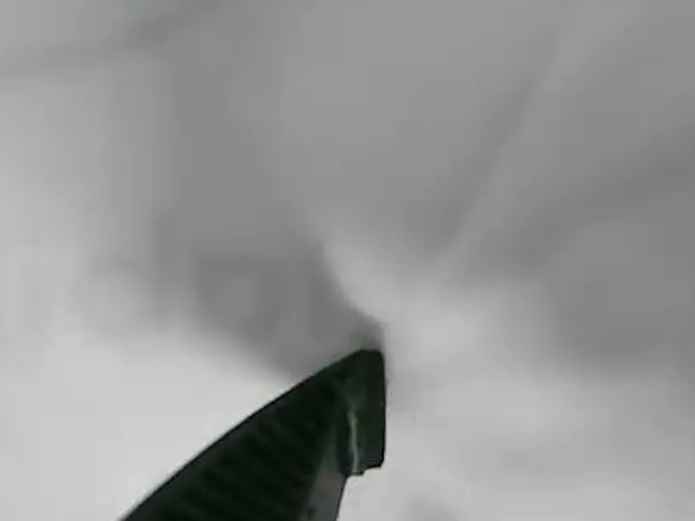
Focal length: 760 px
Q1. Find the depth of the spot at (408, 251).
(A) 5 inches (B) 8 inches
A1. A

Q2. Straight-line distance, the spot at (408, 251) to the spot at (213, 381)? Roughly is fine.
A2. 2 inches.

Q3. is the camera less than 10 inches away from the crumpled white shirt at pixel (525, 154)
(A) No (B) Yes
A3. B

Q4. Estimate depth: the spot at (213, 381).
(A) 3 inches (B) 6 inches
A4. B

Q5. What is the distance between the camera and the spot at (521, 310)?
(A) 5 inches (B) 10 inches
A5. A

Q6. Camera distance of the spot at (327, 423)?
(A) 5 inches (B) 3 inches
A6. A

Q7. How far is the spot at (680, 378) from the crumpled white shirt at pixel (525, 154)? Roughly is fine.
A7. 2 inches.

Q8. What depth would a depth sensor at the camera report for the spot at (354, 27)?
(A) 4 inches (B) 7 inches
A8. A

